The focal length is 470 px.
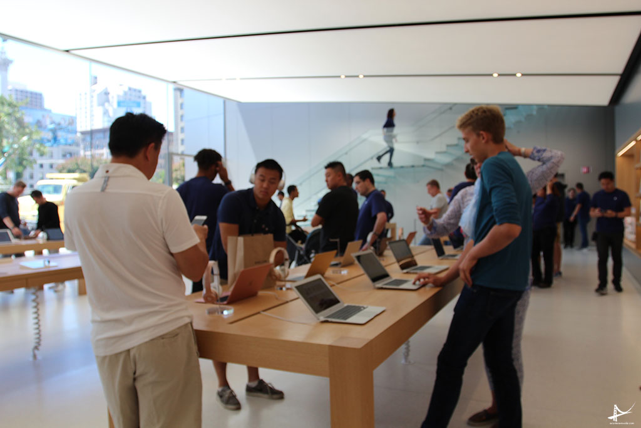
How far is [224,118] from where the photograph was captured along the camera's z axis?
1388 cm

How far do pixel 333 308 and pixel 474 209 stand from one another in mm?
810

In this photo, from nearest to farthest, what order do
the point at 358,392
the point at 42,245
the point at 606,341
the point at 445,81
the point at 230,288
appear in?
the point at 358,392, the point at 230,288, the point at 606,341, the point at 42,245, the point at 445,81

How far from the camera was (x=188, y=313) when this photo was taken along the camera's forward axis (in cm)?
156

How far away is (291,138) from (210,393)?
10.8 metres

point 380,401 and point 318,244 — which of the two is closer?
point 380,401

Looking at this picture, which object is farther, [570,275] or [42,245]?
[570,275]

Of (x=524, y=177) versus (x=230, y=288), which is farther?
(x=230, y=288)

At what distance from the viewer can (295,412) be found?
265cm

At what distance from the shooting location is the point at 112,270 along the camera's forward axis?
142cm

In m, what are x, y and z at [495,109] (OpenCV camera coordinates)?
(0.75, -0.45, 1.99)

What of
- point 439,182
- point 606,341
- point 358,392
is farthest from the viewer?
point 439,182

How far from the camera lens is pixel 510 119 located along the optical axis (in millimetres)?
10984

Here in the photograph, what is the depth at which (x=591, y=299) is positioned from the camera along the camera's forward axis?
559 centimetres

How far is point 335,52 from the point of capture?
5.81m

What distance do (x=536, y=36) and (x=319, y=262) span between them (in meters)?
3.85

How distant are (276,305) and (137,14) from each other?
3649mm

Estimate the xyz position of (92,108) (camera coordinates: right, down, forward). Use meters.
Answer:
(-4.36, -2.01, 8.95)

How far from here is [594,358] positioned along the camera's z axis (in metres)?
3.56

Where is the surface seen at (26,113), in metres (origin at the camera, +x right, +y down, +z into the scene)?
(-5.02, -1.71, 7.98)

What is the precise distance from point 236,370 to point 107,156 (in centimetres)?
720

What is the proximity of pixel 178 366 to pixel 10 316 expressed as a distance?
4.75 m

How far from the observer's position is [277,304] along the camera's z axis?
86.8 inches
